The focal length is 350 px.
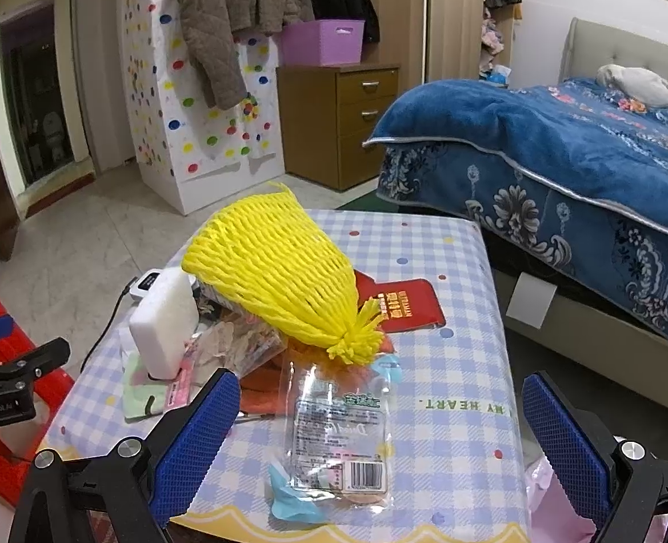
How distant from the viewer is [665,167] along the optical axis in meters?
0.401

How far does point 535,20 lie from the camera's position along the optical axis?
1.706 metres

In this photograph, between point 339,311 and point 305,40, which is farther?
point 305,40

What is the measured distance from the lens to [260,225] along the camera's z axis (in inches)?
11.41

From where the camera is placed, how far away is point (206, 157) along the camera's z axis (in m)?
1.524

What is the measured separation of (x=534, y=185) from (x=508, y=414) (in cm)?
39.5

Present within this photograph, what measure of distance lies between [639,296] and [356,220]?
0.504 meters

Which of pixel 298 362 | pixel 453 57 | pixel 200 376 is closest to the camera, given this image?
pixel 298 362

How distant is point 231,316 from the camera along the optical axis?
1.087ft

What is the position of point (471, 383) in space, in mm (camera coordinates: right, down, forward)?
(126, 105, 299)

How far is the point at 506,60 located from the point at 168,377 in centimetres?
265.8

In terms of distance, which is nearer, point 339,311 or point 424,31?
point 339,311

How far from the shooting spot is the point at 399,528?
200 mm

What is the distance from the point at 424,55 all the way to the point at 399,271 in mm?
1426

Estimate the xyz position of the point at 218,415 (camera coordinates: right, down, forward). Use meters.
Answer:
(-0.036, 0.043, 0.096)

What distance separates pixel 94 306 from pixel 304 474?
126.0 cm

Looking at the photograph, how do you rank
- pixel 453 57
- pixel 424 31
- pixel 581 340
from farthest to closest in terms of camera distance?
pixel 453 57
pixel 424 31
pixel 581 340

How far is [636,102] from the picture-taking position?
1188 millimetres

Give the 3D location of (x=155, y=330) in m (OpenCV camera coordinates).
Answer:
(-0.157, 0.050, 0.276)

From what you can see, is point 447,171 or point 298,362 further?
point 447,171

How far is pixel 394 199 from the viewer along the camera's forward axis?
0.741 meters

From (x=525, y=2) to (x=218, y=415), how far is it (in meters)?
2.848

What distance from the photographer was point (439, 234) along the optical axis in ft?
1.680
